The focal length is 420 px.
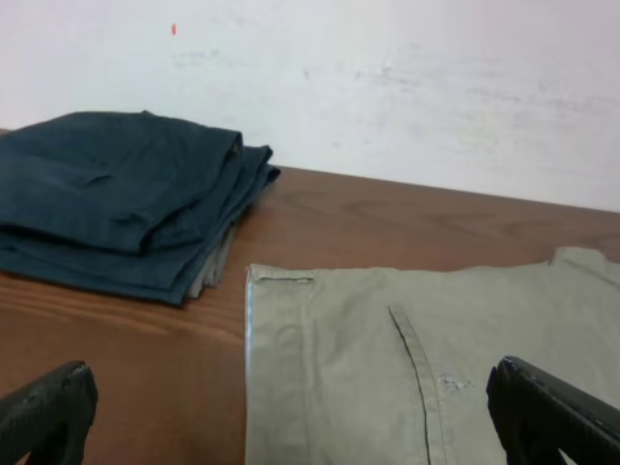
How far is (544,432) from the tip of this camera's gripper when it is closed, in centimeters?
5.1

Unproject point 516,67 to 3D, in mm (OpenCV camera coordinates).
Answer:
(255, -205, 528)

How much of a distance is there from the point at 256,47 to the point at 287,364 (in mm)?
403

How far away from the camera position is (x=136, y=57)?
0.533 metres

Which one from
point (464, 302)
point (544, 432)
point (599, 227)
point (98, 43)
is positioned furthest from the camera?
point (599, 227)

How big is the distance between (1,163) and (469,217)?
0.531 metres

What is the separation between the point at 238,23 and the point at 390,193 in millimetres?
291

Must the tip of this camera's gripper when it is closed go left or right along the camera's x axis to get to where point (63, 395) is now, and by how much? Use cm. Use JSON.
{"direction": "left", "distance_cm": 4.4}

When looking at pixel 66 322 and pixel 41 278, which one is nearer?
pixel 66 322

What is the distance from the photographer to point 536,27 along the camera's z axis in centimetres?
50.4

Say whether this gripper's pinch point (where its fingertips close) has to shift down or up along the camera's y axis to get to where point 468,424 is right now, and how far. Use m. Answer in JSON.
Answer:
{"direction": "down", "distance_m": 0.087}

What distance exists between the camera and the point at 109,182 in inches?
15.26

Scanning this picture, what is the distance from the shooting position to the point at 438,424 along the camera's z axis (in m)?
0.262

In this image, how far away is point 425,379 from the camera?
291mm

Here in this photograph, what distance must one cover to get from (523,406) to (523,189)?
0.601 m

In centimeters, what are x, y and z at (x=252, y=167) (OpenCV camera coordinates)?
(-6.5, -7.3, 47.1)

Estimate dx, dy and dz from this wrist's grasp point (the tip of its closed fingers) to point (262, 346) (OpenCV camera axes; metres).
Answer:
(-0.030, 0.049, 0.209)

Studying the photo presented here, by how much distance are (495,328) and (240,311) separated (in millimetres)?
211

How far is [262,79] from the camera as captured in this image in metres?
0.544

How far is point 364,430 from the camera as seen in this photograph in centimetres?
25.4

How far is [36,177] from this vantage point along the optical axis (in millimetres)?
371

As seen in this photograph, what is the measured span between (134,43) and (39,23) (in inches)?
4.85

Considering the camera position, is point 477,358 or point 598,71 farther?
point 598,71

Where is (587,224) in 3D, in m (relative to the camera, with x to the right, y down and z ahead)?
(0.379, -0.011, 0.586)

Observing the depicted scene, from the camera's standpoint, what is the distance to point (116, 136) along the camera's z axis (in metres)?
0.465

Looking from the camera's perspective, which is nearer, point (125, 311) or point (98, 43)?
point (125, 311)

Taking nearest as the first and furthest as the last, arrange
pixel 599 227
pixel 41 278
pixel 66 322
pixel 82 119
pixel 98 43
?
1. pixel 66 322
2. pixel 41 278
3. pixel 82 119
4. pixel 98 43
5. pixel 599 227
